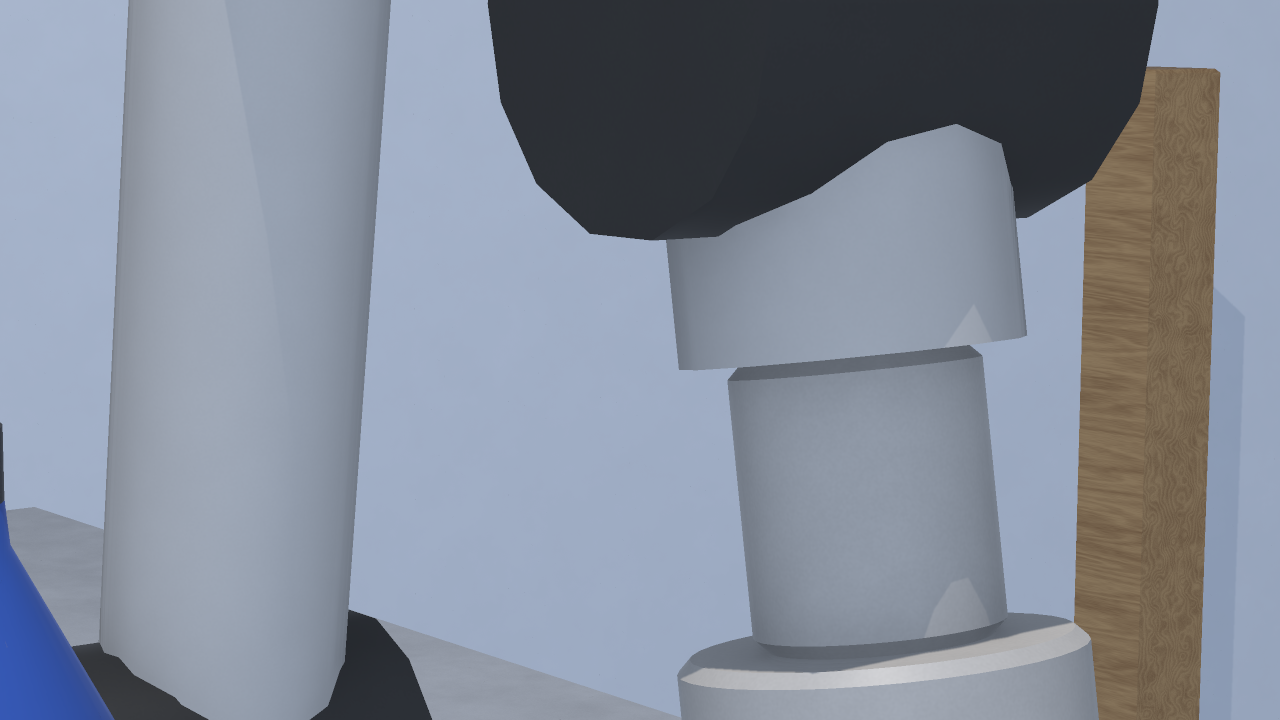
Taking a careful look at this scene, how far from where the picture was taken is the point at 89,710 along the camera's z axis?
0.583m

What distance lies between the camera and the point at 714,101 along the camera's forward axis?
503 millimetres

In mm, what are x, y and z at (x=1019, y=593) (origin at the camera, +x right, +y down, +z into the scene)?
(430, 264, 3139)

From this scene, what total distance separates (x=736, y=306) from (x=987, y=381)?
2.592 m

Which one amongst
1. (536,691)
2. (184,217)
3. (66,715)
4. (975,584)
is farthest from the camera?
(536,691)

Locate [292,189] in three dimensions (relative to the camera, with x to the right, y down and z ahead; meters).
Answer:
(-0.091, -0.045, 0.728)

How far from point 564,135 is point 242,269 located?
209 millimetres

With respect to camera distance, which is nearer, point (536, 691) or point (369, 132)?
point (369, 132)

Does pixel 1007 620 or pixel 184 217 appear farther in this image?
pixel 184 217

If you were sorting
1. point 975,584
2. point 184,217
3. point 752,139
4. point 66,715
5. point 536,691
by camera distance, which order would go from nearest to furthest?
point 752,139, point 975,584, point 66,715, point 184,217, point 536,691

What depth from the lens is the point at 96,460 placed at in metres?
2.825

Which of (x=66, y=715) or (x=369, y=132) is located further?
(x=369, y=132)

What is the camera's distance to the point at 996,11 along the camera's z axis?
0.521 m

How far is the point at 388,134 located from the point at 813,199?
2374mm

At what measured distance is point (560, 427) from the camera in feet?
9.712

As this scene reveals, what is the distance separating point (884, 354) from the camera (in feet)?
1.745

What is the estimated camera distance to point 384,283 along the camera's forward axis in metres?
2.886

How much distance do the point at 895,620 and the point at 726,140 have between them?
3.92 inches

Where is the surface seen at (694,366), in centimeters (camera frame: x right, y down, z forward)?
(1.1, 0.1, 54.2)

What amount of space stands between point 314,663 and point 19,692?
21.0 cm

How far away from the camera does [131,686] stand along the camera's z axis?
2.490 feet

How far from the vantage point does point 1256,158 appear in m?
3.153

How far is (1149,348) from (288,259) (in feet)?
6.945
